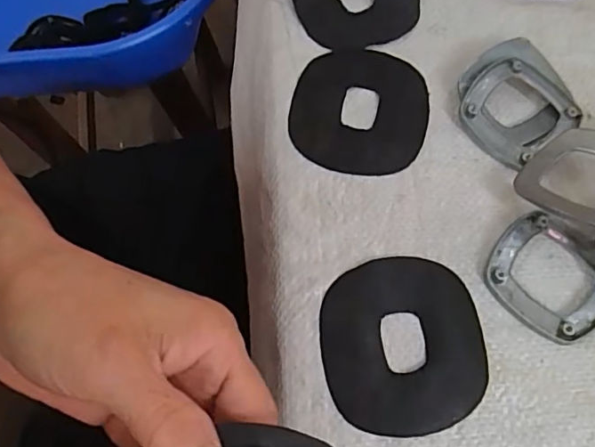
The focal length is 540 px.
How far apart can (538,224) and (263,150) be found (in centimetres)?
15.8

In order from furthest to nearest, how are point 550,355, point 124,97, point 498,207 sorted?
point 124,97 → point 498,207 → point 550,355

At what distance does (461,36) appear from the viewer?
32.6cm

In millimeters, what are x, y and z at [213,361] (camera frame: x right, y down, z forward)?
(-30, 49, 198)

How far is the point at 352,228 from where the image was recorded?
28.1 centimetres

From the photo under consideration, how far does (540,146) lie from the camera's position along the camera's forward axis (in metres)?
0.284

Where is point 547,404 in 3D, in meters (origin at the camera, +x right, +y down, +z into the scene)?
(0.117, 0.085, 0.246)

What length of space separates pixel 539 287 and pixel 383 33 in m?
0.175

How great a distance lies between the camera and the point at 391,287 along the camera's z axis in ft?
0.870

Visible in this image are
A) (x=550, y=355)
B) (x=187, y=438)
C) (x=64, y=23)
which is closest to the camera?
(x=187, y=438)

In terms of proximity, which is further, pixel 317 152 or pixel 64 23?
pixel 64 23

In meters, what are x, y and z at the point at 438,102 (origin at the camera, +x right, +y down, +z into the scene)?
(0.083, -0.071, 0.308)

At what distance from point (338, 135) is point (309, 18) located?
0.085 meters

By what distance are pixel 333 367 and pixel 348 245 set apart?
6.1cm

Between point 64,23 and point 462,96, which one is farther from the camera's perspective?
point 64,23

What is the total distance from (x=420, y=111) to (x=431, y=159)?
3.2cm

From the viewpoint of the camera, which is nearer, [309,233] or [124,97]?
[309,233]

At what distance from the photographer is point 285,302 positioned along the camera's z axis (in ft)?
0.890

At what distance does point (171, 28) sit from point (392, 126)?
0.256m

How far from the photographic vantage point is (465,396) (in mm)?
247

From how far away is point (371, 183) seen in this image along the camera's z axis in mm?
290

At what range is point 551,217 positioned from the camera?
0.272m

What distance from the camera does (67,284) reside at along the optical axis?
0.620 feet
